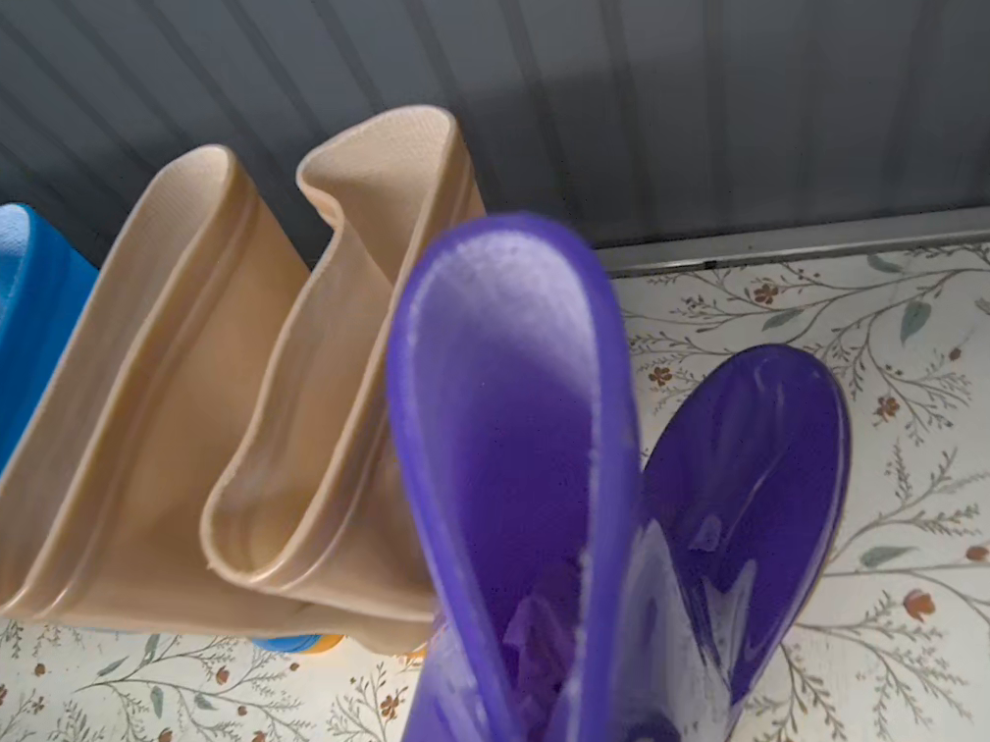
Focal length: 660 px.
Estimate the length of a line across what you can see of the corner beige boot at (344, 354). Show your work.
Actual span: about 15.1 cm
Edge pixels: (313, 601), (374, 117)
Span in pixels = sqrt((374 - 313)^2 + (601 - 117)^2) = 488 px
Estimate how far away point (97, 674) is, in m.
0.50
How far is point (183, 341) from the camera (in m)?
0.23
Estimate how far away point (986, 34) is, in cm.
36.5
